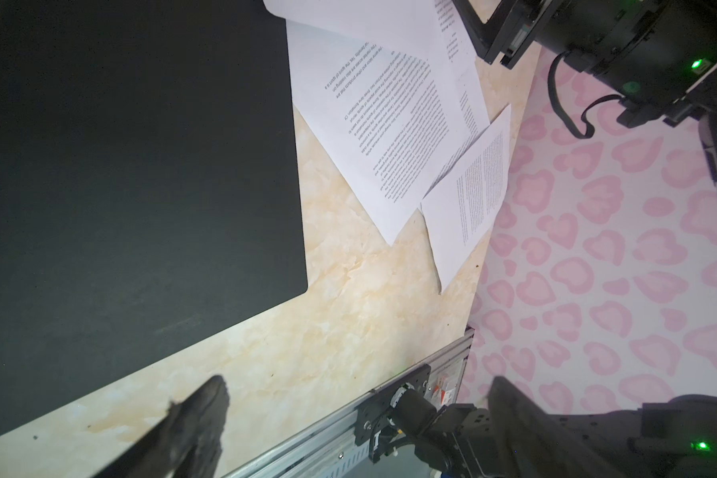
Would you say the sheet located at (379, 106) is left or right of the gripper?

right

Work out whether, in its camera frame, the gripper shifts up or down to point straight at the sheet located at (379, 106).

up

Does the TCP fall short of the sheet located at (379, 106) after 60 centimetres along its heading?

no

